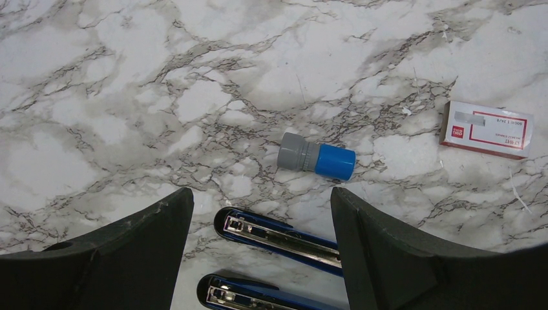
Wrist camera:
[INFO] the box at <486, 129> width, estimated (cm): 4.1
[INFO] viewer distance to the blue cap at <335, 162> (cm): 23.8
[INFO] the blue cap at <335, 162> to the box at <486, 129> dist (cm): 13.5
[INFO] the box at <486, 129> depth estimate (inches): 9.5
